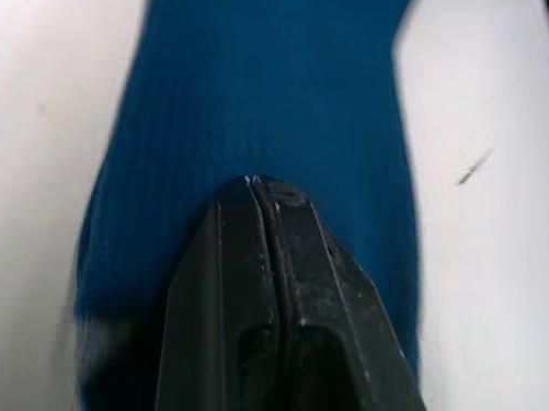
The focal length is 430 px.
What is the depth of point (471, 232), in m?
0.120
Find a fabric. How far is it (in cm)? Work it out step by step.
Location: (263, 71)
Endpoints: (122, 101), (401, 133)
Size in the image = √((401 − 122)² + (133 − 101)²) = 281 px
True size ≈ 7.9 cm
Distance from the camera = focal length × true size / size in the image = 430 × 7.9 / 281 = 12.1 cm
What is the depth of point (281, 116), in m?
0.110
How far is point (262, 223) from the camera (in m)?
0.070
